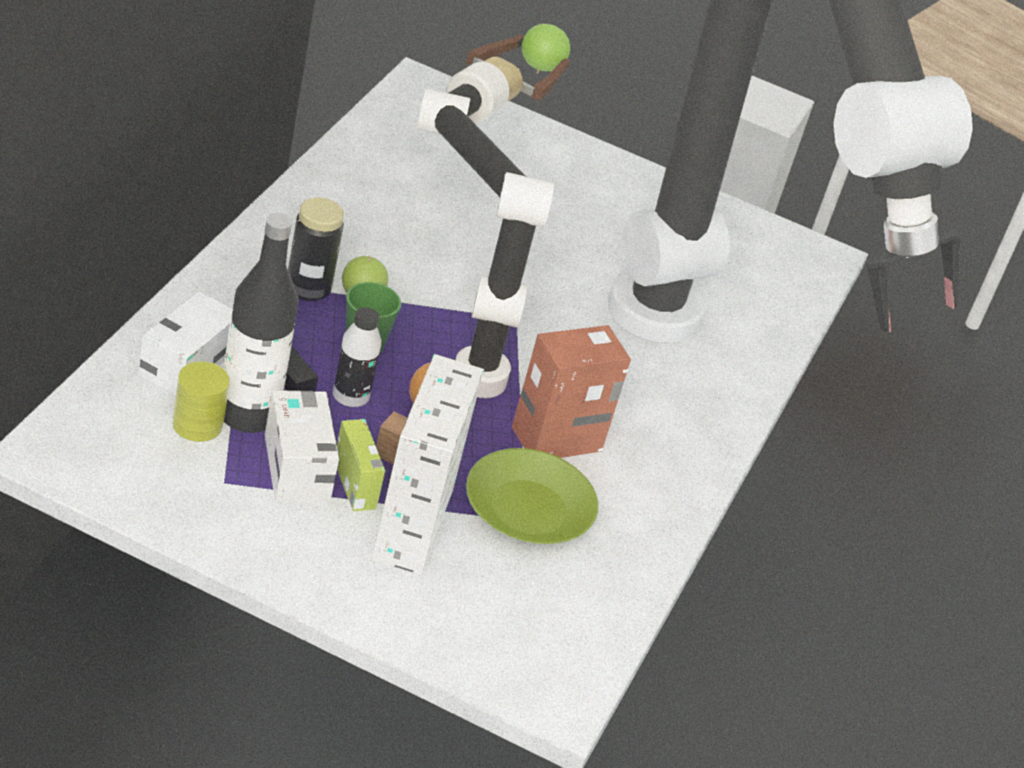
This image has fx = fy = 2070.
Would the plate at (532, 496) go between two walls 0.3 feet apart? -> no
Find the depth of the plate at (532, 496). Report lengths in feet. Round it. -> 8 feet
